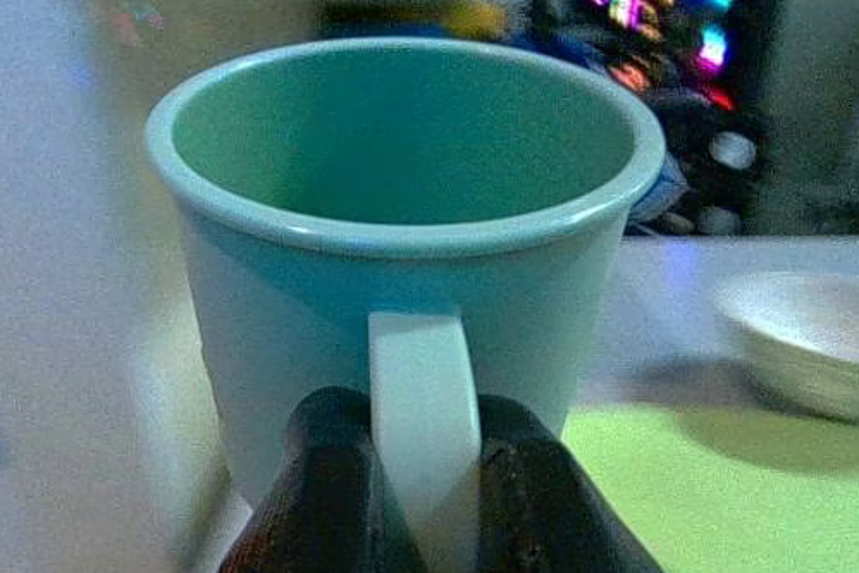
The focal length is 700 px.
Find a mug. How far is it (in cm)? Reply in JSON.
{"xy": [403, 207], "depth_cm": 16.4}
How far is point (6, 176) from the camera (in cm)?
31.6
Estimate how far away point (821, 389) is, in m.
0.39
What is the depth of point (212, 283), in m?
0.11
